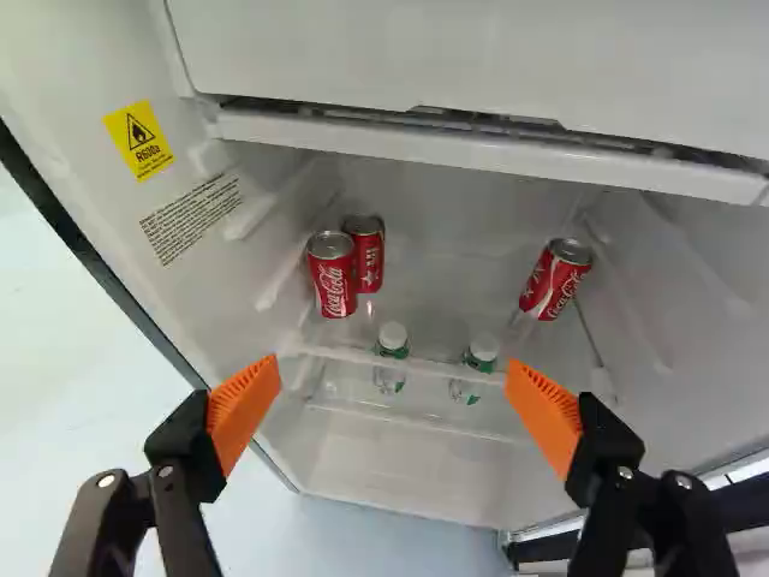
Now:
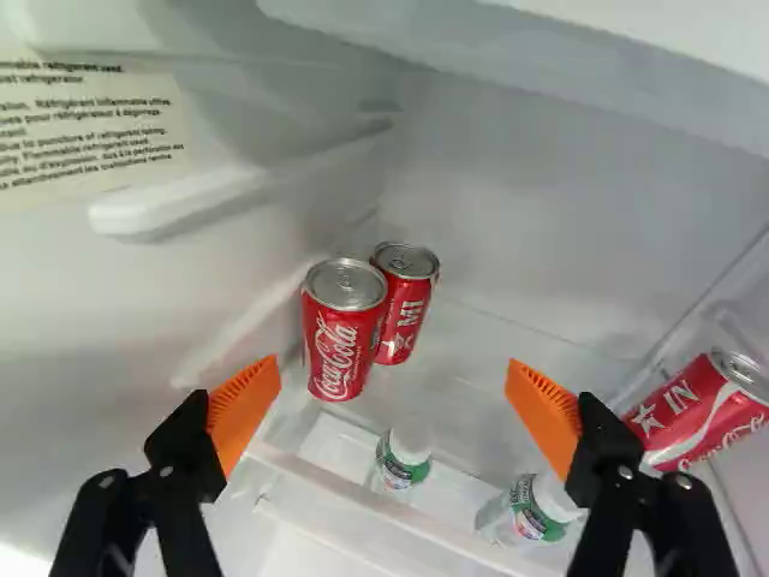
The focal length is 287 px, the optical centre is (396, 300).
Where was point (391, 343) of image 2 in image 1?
[365, 278]
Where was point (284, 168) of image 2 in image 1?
[282, 188]
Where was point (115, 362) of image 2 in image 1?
[238, 295]
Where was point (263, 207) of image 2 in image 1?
[277, 212]
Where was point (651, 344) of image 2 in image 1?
hidden
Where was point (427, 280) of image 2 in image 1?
[377, 234]
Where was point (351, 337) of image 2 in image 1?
[339, 273]
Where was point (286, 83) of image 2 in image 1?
[274, 145]
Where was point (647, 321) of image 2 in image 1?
[541, 232]
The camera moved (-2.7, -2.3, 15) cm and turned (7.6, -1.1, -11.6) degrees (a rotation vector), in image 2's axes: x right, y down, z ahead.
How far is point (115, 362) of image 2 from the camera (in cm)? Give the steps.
Same point in image 1: (238, 295)
Lens distortion: small
Corrected for the turn = (238, 295) rotated by (-7.6, 1.1, 11.6) degrees = (246, 302)
Shift in x = 246 - 115 = 131 px
Pixels from centre = 246 - 396 = -150 px
Depth = (focal length · move right - pixels from centre · move ahead) / shift = (287 · (-2.7) - (-150) · 15) / 131 = (-774.9 - (-2250)) / 131 = 1475.1 / 131 = 11.3 cm
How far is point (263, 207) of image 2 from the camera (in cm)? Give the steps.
Same point in image 1: (277, 212)
Lens distortion: small
Corrected for the turn = (277, 212) rotated by (-7.6, 1.1, 11.6) degrees = (303, 232)
Shift in x = 303 - 263 = 40 px
Pixels from centre = 303 - 396 = -93 px
Depth = (focal length · move right - pixels from centre · move ahead) / shift = (287 · (-2.7) - (-93) · 15) / 40 = (-774.9 - (-1395)) / 40 = 620.1 / 40 = 15.5 cm
